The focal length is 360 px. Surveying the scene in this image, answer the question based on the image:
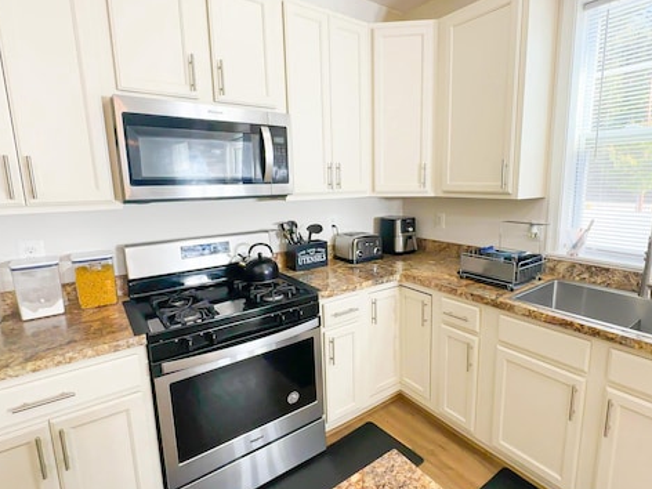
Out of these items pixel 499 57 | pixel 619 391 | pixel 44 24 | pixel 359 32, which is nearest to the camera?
pixel 619 391

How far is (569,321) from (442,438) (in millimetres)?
1097

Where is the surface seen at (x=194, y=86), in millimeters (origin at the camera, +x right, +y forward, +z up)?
(-600, 1751, 743)

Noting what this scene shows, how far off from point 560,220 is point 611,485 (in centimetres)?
128

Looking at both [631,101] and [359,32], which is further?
[359,32]

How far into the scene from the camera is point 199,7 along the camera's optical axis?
1725mm

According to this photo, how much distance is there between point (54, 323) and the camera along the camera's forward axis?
5.34 feet

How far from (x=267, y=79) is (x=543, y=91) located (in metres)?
1.50

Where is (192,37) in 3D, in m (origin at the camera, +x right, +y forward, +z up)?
(-0.60, 1.73, 0.96)

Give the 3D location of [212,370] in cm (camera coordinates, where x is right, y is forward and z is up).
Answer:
(-46, 159, -53)

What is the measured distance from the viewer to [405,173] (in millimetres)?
2356

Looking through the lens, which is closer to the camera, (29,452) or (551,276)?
(29,452)

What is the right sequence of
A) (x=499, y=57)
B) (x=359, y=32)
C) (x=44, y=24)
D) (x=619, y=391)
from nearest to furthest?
(x=619, y=391), (x=44, y=24), (x=499, y=57), (x=359, y=32)

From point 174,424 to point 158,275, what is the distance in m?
0.76

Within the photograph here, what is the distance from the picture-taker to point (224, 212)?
7.29 feet

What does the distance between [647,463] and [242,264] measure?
2.04 m

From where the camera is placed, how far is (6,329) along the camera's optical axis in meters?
1.59

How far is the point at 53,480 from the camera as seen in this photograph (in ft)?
4.66

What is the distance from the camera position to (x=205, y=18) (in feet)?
5.71

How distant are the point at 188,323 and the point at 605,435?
5.66 ft

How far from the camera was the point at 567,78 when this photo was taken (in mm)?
1806

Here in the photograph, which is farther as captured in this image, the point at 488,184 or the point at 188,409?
the point at 488,184

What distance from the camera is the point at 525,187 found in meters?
1.88
